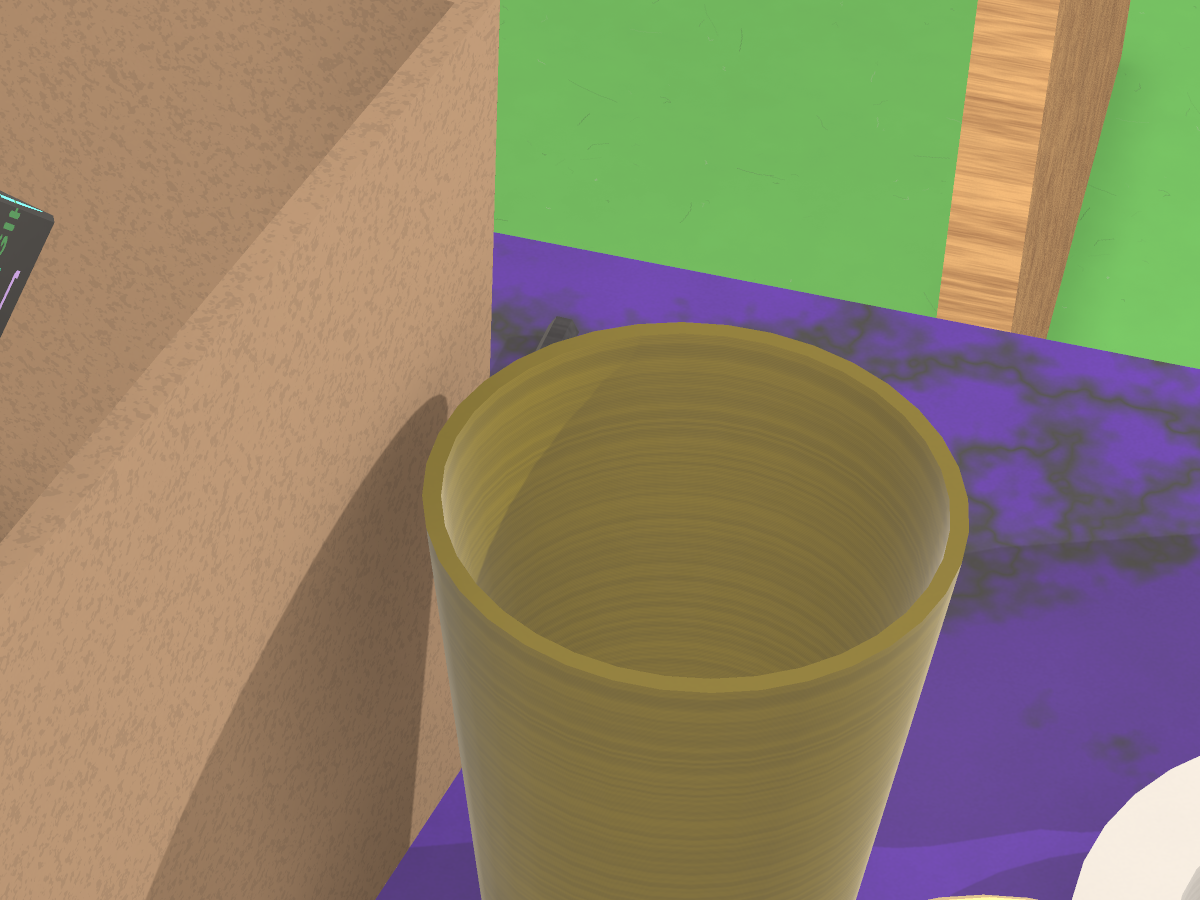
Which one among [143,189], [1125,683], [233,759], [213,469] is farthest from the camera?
[1125,683]

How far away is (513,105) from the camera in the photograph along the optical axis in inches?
95.46

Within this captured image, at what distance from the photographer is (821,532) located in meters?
0.64

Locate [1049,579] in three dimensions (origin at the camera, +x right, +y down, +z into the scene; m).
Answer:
(0.089, 0.026, 0.742)

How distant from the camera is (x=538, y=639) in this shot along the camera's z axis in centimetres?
56.7

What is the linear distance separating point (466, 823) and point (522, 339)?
5.48 inches

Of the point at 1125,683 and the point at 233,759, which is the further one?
the point at 1125,683

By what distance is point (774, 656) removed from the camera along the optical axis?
2.146 ft

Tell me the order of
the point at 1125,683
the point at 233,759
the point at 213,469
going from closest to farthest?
the point at 213,469 < the point at 233,759 < the point at 1125,683

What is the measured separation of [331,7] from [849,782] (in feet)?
0.49

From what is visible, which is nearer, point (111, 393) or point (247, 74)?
point (247, 74)

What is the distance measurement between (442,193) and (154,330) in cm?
9.0

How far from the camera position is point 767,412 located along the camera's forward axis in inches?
24.73

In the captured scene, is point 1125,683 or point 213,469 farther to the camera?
point 1125,683

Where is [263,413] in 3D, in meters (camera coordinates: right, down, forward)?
(-0.050, -0.005, 0.550)

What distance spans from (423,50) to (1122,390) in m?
0.26

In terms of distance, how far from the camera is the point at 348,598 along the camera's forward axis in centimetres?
60.9

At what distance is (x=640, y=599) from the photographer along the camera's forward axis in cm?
65.3

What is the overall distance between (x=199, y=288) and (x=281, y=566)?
3.57 inches

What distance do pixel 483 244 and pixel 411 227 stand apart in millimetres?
36

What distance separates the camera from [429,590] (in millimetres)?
647

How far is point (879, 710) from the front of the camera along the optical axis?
0.58 meters

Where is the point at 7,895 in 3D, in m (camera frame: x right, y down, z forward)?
(-0.082, 0.062, 0.515)
